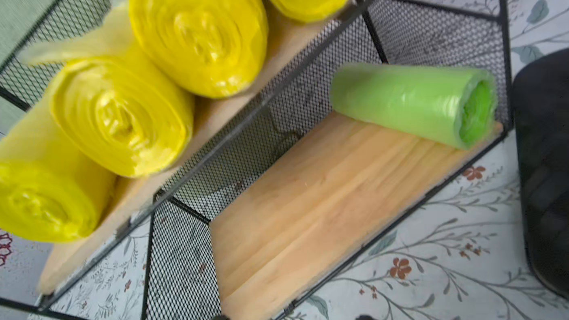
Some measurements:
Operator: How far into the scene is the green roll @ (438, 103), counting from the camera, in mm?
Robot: In camera coordinates, the green roll @ (438, 103) has a depth of 190 mm.
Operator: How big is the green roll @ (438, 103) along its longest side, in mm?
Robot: At full length, the green roll @ (438, 103) measures close to 139 mm.
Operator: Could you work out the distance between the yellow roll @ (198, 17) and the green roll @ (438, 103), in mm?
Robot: The yellow roll @ (198, 17) and the green roll @ (438, 103) sit about 165 mm from each other.
